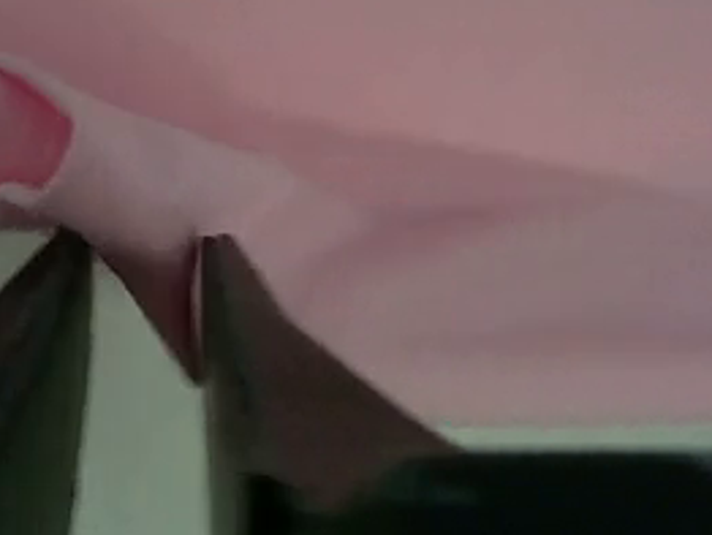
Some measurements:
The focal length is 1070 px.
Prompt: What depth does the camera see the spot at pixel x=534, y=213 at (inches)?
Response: roughly 9.8 inches

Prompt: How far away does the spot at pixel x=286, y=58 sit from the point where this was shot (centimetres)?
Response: roughly 21.3 centimetres

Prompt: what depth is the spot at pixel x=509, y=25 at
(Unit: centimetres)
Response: roughly 23.1 centimetres

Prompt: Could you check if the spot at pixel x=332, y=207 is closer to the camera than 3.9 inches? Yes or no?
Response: no

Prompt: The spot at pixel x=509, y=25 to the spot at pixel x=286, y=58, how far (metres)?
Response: roughly 0.051 metres

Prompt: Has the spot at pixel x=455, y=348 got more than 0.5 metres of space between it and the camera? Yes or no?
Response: no

